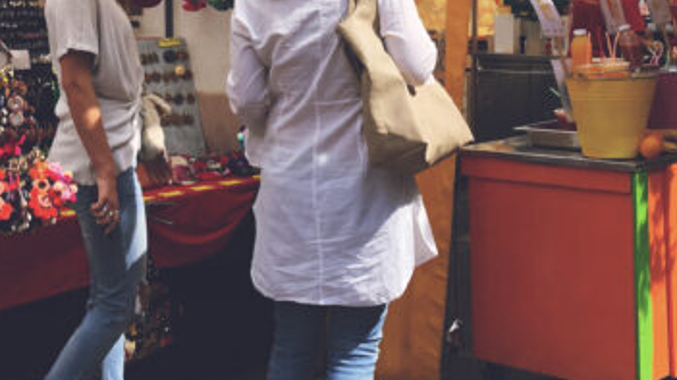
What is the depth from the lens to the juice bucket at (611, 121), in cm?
409.0
